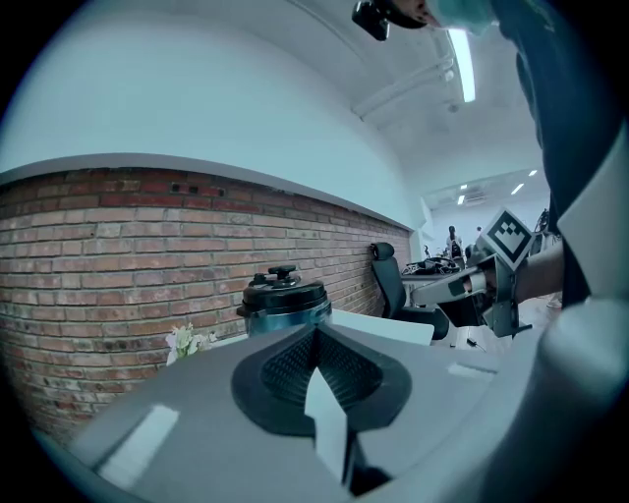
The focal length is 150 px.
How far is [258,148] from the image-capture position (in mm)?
556

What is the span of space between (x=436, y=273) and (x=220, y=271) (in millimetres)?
1915

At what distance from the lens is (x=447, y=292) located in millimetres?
142

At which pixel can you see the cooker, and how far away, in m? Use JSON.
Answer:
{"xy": [286, 301], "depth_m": 0.322}

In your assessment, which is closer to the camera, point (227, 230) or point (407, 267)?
point (227, 230)

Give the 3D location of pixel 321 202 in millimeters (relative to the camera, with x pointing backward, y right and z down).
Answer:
(-989, 56, -337)

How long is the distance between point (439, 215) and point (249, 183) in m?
5.838

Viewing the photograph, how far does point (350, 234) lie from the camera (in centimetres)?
117.5

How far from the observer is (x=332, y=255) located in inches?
39.42

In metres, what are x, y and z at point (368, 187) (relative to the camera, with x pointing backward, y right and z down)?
(-1.220, 0.485, -0.578)

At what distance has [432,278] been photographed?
1249 mm

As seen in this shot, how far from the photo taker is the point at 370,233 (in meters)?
1.407

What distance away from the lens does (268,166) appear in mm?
584

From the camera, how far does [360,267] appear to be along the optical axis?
1.215 metres

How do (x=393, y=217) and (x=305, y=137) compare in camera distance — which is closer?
(x=305, y=137)

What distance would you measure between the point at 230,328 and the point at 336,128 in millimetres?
1545

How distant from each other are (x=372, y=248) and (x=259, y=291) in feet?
4.196

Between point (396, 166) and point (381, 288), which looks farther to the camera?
point (396, 166)
